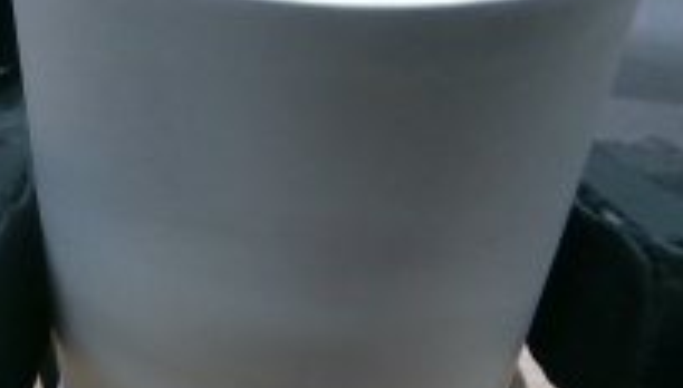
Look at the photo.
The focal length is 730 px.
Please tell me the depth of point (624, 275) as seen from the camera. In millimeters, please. About 76mm
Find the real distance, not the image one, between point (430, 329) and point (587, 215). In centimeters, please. About 2.6cm
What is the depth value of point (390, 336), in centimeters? About 6.3cm
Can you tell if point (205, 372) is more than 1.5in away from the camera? Yes
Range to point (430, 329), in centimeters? About 6.5cm
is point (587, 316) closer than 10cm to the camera Yes
